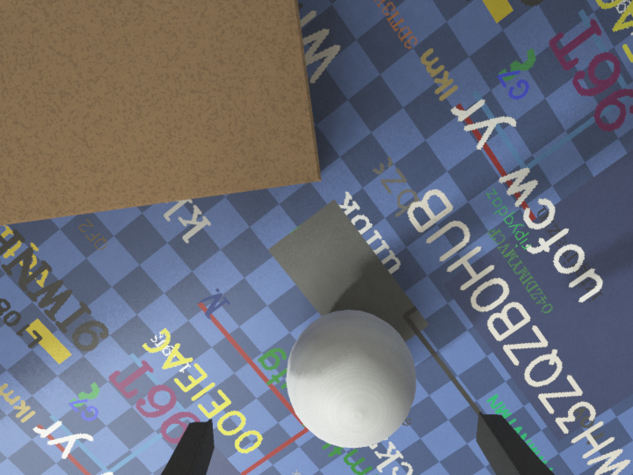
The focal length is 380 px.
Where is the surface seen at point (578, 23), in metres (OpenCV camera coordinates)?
(0.089, -0.073, 0.129)

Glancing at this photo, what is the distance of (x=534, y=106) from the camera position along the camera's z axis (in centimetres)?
13.4

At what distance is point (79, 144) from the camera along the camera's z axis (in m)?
0.101

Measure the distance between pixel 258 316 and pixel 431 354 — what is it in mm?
69

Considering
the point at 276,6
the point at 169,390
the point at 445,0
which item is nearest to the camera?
the point at 276,6

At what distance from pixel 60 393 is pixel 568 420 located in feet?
0.673

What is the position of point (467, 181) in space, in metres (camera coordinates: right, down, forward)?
(0.055, -0.020, 0.138)

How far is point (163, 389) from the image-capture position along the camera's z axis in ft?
0.495

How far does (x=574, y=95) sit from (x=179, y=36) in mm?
130

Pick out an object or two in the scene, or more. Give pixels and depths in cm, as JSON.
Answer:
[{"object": "ball", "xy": [351, 378], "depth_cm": 10.7}]

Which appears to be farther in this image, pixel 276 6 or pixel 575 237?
pixel 575 237

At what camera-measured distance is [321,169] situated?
0.137m

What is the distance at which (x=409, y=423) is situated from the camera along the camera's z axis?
0.155 metres

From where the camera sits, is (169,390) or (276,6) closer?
(276,6)

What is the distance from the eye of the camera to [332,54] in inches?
5.11

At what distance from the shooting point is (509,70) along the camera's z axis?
0.431ft

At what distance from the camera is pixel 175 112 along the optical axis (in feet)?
0.329

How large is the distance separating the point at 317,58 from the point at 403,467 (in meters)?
0.164
